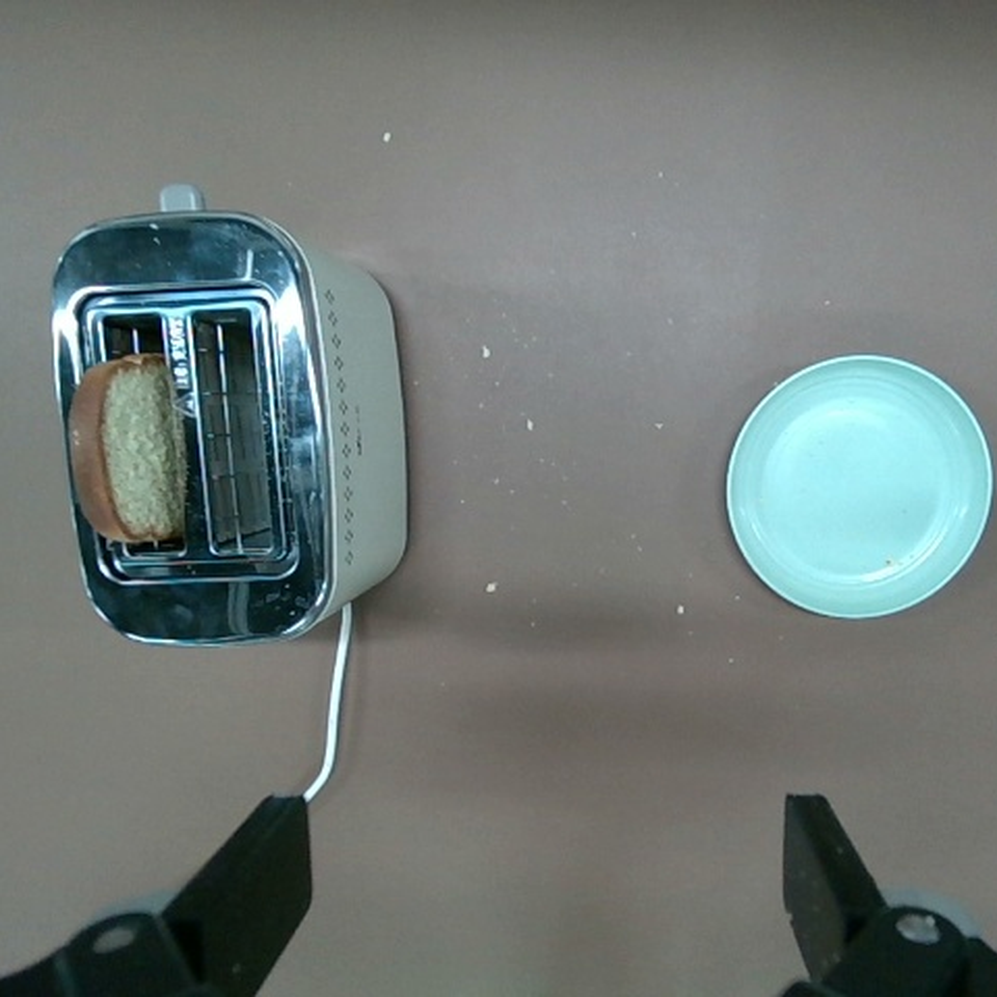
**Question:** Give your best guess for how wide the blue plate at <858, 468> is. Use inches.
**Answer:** 7.8 in

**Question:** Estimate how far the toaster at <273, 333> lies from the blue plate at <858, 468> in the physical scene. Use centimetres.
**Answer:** 42.3 cm

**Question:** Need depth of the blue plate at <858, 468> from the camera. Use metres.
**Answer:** 0.619 m

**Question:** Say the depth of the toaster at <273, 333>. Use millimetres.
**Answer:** 449 mm

